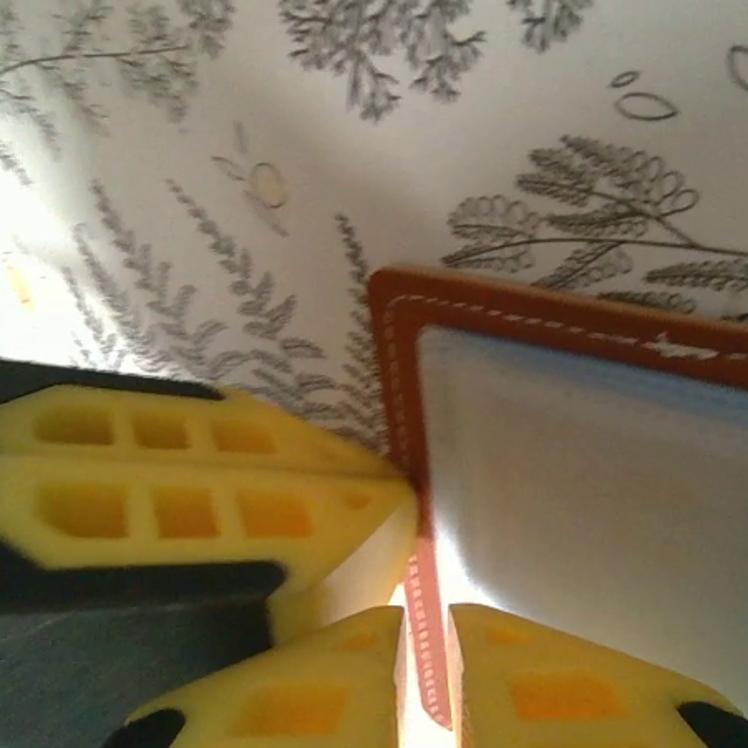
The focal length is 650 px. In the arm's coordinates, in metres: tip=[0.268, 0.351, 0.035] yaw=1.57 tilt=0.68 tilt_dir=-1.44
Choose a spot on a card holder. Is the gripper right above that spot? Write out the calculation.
Card holder: pixel (581, 317)
Where the gripper would land: (477, 579)
Error right in the picture ≈ 0.010 m
Error up in the picture ≈ 0.045 m
Picture right, in the arm's axes = (cos(yaw), sin(yaw)) = (cos(1.57), sin(1.57)) = (0.001, 1.000)
Picture up, in the arm's axes = (-sin(yaw), cos(yaw)) = (-1.000, 0.001)
Move = error right × picture right + error up × picture up = 0.010 × (0.001, 1.000) + 0.045 × (-1.000, 0.001) = (-0.045, 0.010) m
New position = tip + move = (0.268, 0.351) + (-0.045, 0.010) = (0.223, 0.361) m
Distance to move = √((-0.045)² + 0.010²) = 0.046 m
Lined up (within 0.02 m)? 0.046 ≥ 0.02, so no
